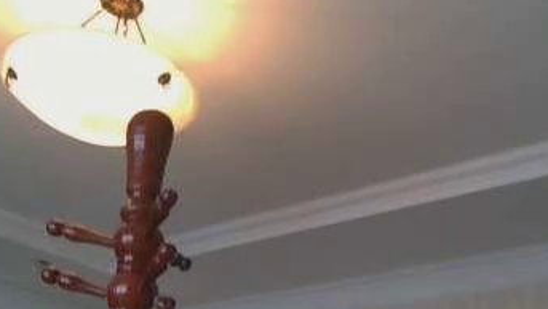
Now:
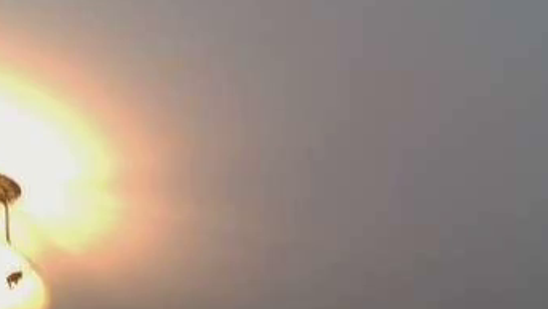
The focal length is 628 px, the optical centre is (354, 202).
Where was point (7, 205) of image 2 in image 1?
[136, 20]
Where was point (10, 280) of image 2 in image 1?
[161, 82]
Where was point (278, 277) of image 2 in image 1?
[400, 48]
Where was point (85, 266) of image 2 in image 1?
[217, 70]
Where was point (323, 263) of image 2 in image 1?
[443, 24]
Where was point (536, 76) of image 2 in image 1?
out of view
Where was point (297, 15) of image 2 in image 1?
out of view
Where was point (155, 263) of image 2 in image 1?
[280, 54]
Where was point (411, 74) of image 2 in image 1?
out of view
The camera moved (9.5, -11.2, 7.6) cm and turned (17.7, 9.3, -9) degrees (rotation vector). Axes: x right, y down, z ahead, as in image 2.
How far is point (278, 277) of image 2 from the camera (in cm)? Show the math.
Match in image 1: (400, 48)
Lens distortion: small
Without the rotation = (400, 48) rotated by (-17.7, -9.3, 9) degrees = (305, 246)
Shift in y = 246 − 277 = -31 px
Pixels from centre = 246 − 202 = 44 px
Depth = (focal length × move down − pixels from centre × move ahead) / shift = (628 × (-11.2) − 44 × 7.6) / (-31) = (-7033.6 − 334.4) / (-31) = -7368 / (-31) = 237.7 cm
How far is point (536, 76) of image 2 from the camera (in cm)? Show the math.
Match in image 1: out of view, so can't triangulate
Depth ≈ 163.3 cm
